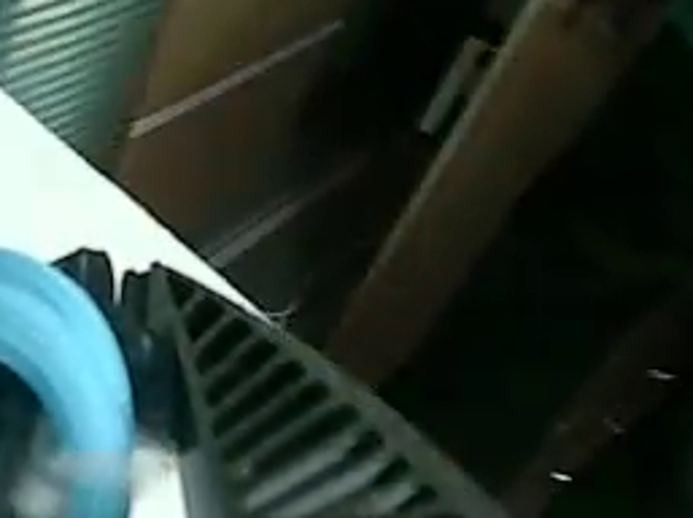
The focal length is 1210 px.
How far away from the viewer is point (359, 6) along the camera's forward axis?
168.0 centimetres

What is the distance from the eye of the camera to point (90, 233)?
581 mm

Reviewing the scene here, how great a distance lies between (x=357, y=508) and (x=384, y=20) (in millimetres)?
1735

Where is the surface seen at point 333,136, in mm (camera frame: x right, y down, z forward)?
(-20, -196, 1953)

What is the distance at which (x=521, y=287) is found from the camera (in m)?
1.20

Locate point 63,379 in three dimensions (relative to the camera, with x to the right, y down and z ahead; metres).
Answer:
(-0.027, 0.011, 0.115)

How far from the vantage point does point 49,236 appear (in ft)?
1.86

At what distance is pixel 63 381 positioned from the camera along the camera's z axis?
115 millimetres

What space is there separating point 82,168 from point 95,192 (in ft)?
0.05

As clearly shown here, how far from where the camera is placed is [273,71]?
1.58 meters

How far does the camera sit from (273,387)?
11.8 centimetres

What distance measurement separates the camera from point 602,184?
1106 millimetres

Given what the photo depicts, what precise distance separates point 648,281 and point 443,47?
98.2 centimetres

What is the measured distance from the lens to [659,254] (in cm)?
111.0

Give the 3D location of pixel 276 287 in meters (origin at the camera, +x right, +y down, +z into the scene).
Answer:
(-0.098, 0.040, 1.722)
